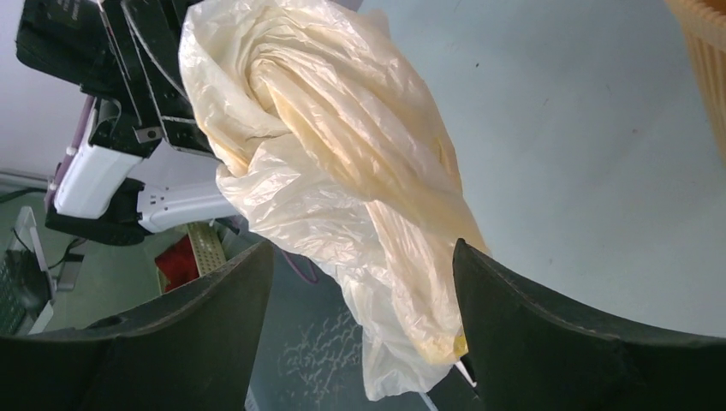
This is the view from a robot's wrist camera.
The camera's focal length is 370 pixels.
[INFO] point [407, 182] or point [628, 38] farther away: point [628, 38]
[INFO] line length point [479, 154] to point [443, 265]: 36 cm
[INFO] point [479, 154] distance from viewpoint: 51 cm
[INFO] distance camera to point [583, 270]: 39 cm
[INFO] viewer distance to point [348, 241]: 22 cm
